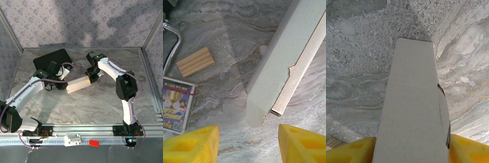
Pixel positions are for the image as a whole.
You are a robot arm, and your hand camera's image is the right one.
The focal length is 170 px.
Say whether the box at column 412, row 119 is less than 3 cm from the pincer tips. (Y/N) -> Y
